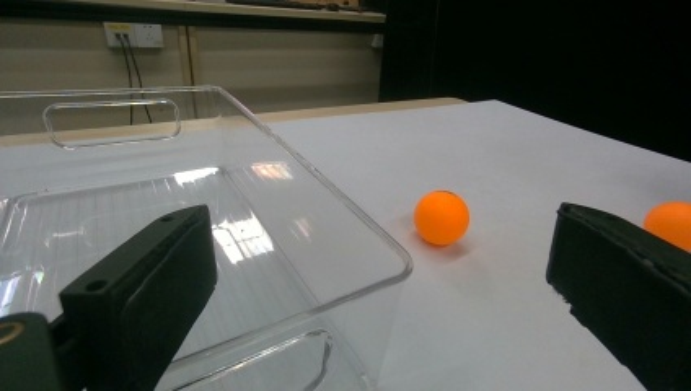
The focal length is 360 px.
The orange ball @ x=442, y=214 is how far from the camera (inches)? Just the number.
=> 10
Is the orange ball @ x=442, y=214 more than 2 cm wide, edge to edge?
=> yes
